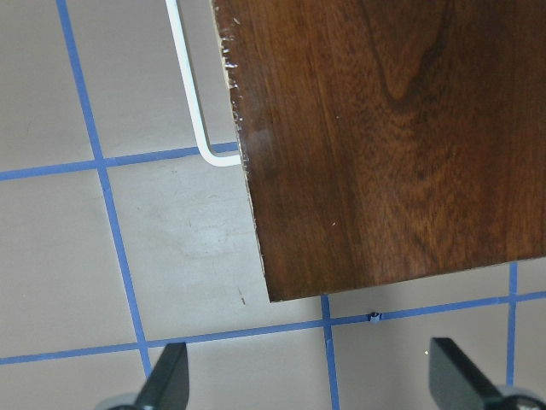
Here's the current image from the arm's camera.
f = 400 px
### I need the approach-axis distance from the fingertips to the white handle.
~15.1 centimetres

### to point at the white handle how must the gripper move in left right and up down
left by 5.9 centimetres, up by 7.8 centimetres

